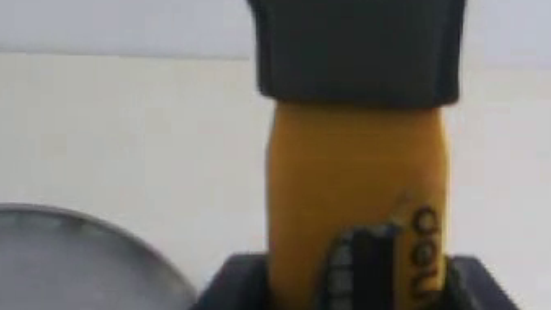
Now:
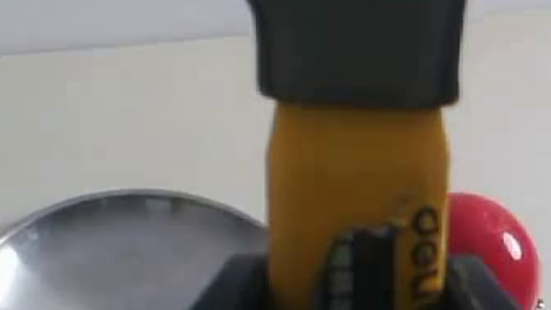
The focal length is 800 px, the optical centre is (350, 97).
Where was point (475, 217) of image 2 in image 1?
hidden
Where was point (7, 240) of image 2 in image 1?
out of view
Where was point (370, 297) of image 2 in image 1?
moved
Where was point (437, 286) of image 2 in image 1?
on the gripper
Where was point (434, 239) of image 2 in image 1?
moved
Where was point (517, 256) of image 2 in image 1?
out of view
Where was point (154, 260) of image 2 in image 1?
[46, 278]
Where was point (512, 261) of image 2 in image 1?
out of view
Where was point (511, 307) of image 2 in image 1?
on the gripper
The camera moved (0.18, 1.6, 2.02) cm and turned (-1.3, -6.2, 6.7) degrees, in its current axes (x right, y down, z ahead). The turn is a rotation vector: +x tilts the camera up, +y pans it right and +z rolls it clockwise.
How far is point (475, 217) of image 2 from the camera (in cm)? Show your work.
Same point in image 1: hidden, so can't triangulate
Depth by eye ≈ 47.0 cm
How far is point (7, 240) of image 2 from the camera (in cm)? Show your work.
Same point in image 1: out of view, so can't triangulate
Depth by eye ≈ 43.0 cm
